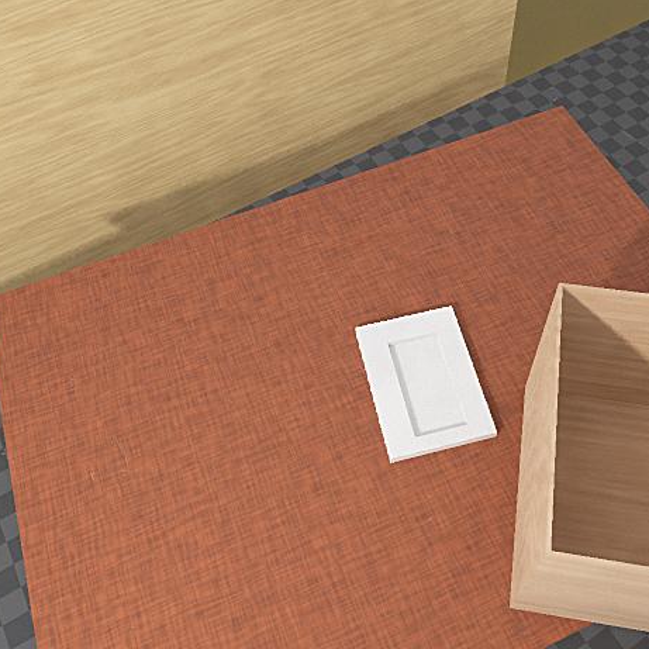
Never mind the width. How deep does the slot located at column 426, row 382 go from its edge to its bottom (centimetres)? 0.7
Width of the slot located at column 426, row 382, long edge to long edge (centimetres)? 4.2
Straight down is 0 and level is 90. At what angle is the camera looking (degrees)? 32
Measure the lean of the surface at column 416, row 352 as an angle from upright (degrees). 90
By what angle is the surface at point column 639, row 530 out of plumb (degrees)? 90
